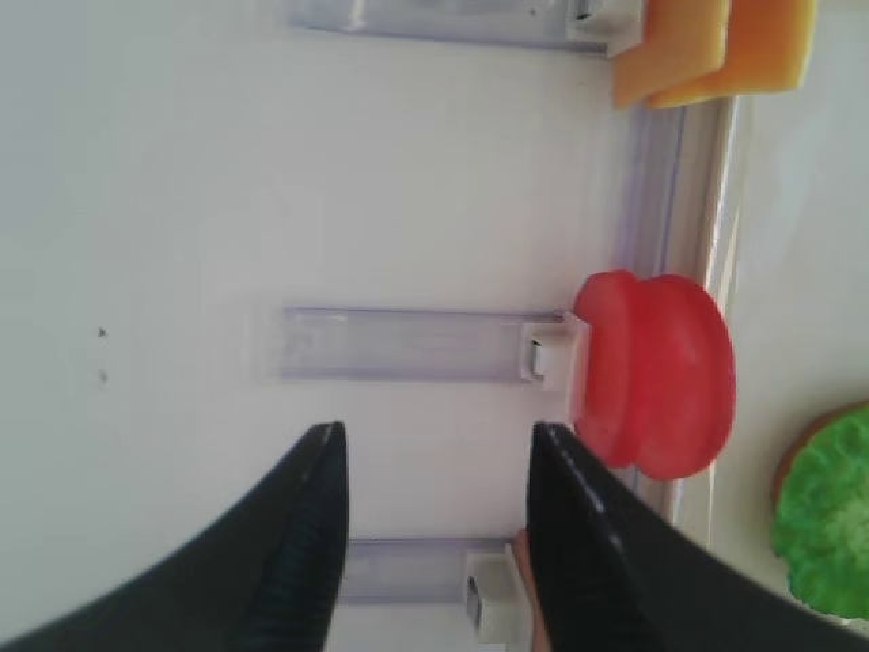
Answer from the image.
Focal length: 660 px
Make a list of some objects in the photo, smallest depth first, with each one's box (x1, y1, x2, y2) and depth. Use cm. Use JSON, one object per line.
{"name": "orange toy cheese slice", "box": [648, 0, 817, 107], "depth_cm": 21.3}
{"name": "orange toy cheese slice", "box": [614, 0, 731, 106], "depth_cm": 22.4}
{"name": "red plastic tomato slice", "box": [637, 276, 736, 479], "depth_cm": 24.7}
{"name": "red plastic tomato slice", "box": [574, 270, 640, 466], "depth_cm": 25.7}
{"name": "brown toy patty", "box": [771, 399, 869, 507], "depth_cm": 32.3}

